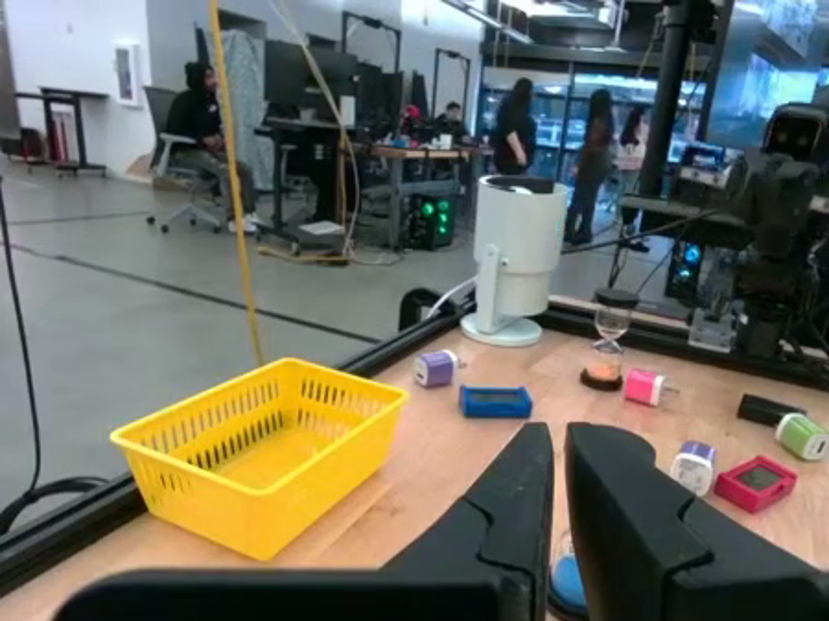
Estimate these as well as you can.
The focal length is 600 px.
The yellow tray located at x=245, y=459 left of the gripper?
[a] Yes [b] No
a

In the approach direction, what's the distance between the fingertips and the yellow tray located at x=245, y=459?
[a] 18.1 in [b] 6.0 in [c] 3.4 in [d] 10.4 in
d

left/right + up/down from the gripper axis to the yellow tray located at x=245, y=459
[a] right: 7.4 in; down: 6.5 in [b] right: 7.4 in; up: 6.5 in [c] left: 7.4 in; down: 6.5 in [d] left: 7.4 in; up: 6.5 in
c

